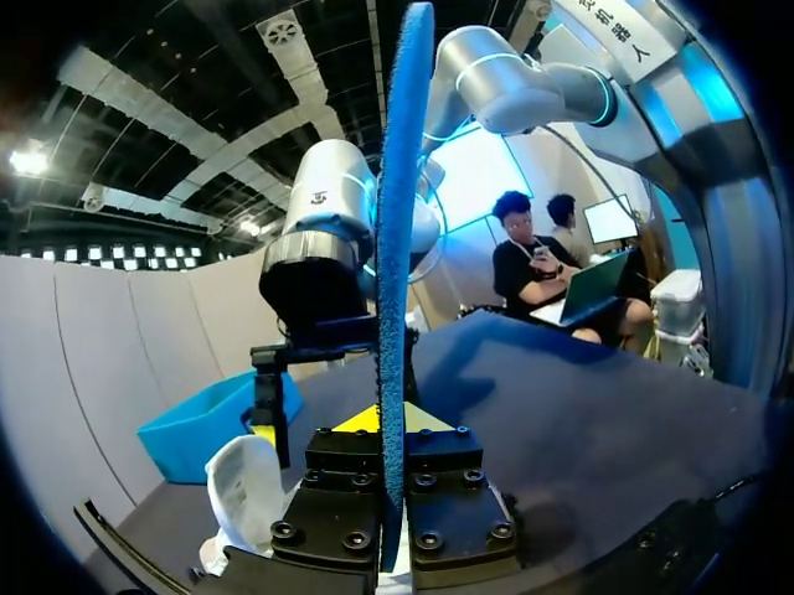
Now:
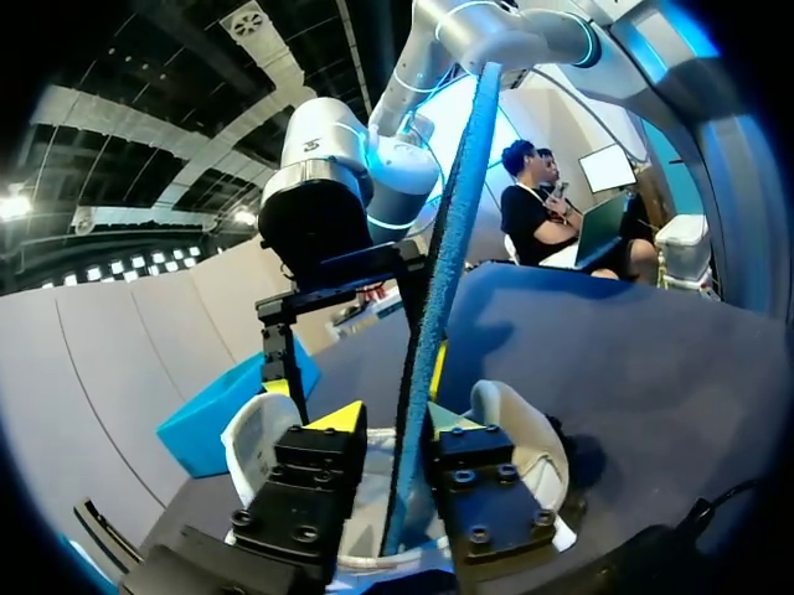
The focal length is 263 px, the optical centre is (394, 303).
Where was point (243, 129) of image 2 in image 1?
[261, 139]
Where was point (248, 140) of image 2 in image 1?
[264, 151]
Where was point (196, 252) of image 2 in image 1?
[197, 253]
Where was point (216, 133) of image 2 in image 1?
[234, 138]
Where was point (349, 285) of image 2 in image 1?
[339, 348]
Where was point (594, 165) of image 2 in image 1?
[598, 216]
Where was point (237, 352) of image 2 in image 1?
[226, 367]
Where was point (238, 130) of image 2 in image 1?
[256, 139]
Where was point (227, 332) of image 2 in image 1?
[217, 341]
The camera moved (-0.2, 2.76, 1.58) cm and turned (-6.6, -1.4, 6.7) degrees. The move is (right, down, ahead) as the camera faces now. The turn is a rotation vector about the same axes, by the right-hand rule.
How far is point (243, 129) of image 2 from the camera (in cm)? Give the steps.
Same point in image 1: (261, 139)
Lens distortion: too large to triangulate
Depth by eye ≈ 335.6 cm
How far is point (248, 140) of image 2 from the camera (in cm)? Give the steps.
Same point in image 1: (264, 151)
Lens distortion: too large to triangulate
Depth by eye ≈ 382.1 cm
